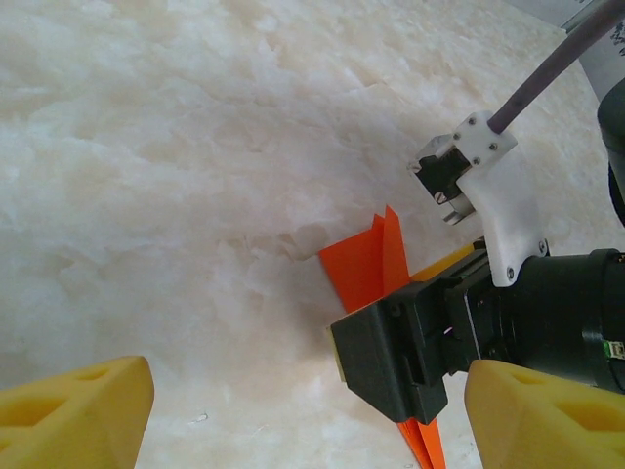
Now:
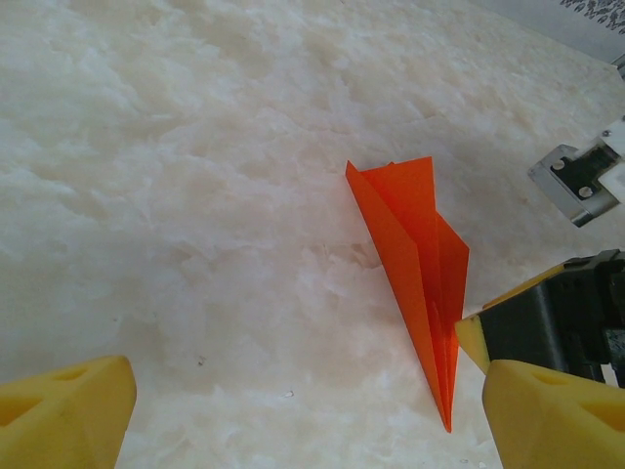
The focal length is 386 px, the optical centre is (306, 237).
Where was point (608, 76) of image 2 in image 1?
[557, 41]
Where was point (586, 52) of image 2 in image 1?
[536, 15]
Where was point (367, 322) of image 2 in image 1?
[297, 323]
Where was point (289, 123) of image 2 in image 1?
[202, 95]
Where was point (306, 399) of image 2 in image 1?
[223, 420]
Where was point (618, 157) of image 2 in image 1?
moved
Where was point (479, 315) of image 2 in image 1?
moved
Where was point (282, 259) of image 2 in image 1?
[193, 257]
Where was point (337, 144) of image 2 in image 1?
[261, 118]
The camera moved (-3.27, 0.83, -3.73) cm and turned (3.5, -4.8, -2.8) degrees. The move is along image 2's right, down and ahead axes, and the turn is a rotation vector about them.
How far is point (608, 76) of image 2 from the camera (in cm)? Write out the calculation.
Same point in image 1: (557, 41)
Lens distortion: small
With the camera's turn undone = (557, 41) rotated by (-3.5, 4.8, 2.8) degrees = (607, 72)
Disparity in y = 72 - 76 = -4 px, too small to triangulate
Depth ≈ 66.9 cm
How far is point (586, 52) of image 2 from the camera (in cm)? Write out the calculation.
Same point in image 1: (536, 15)
Lens distortion: small
With the camera's turn undone = (536, 15) rotated by (-3.5, 4.8, 2.8) degrees = (584, 46)
Disparity in y = 46 - 52 = -6 px, too small to triangulate
Depth ≈ 69.3 cm
